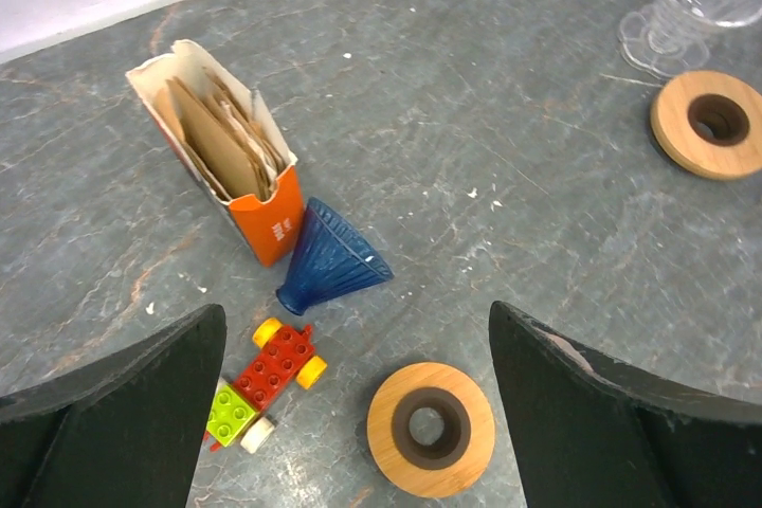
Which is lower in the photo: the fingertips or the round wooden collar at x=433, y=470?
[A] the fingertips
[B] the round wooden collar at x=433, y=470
B

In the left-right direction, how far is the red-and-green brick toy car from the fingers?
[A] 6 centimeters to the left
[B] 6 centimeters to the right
A

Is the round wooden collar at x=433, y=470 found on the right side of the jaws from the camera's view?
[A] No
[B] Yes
B

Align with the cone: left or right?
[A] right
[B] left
B

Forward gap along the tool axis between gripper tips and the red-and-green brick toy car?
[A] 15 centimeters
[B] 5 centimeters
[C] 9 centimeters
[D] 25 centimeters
C

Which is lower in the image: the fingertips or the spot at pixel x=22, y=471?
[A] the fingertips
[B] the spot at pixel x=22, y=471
B

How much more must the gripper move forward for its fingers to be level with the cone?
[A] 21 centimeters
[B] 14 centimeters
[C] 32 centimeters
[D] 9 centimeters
B

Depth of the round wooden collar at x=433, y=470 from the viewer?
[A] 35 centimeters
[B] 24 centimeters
A

